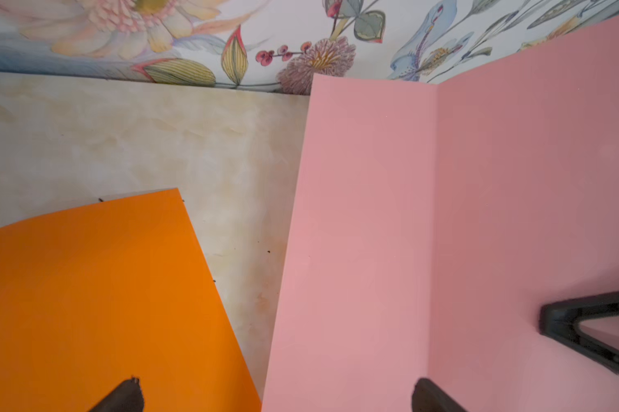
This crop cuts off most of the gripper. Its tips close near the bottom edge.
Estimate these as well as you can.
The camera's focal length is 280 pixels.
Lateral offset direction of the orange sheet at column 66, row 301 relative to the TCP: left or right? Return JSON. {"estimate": "left"}
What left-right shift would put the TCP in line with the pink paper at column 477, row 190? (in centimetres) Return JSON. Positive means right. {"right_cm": 13.5}
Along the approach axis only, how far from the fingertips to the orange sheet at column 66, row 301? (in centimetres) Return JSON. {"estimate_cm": 6.6}
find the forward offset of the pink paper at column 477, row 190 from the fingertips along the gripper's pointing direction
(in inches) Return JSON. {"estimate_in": 4.7}
